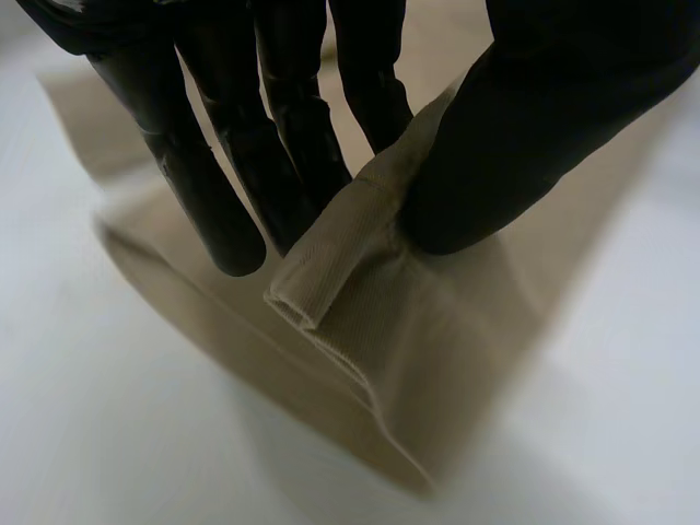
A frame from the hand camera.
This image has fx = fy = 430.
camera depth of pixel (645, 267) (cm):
22
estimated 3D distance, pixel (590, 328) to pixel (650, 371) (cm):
3
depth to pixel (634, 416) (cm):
18
